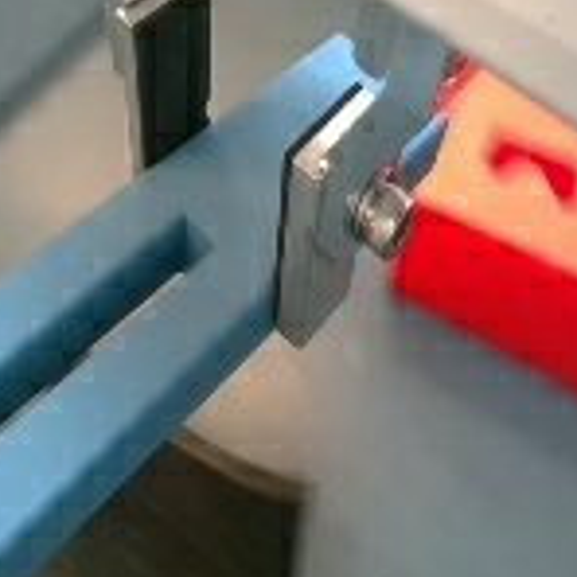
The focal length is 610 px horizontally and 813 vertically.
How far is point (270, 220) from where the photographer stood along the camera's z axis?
0.146m

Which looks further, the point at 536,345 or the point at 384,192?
the point at 536,345

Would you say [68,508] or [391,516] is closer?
[68,508]

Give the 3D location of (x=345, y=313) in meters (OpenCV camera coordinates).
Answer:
(0.028, 0.010, 0.320)

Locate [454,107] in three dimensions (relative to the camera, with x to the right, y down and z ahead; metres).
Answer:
(0.084, -0.069, 0.331)

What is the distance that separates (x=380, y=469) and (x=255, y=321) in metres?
0.157

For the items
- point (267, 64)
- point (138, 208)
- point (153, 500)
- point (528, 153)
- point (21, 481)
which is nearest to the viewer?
point (21, 481)

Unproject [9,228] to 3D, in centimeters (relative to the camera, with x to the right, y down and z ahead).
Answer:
(-16.1, -2.7, 33.8)

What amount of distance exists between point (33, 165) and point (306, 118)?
257 millimetres

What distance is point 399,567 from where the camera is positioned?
0.823 ft

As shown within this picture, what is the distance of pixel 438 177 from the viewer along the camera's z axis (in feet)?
0.988

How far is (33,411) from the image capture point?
11.0 cm

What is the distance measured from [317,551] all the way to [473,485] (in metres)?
0.073

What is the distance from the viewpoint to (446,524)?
26.2 centimetres

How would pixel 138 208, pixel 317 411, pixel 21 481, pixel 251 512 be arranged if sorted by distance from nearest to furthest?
1. pixel 21 481
2. pixel 138 208
3. pixel 251 512
4. pixel 317 411

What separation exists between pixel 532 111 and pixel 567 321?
0.296 feet

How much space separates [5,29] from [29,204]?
11.2 cm

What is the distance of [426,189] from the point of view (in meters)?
0.296

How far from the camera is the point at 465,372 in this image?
306 mm

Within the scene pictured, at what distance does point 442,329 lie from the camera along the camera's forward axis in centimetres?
31.8

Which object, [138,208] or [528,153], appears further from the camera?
[528,153]

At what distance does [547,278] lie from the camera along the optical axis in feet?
0.923

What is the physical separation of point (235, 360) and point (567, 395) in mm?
222
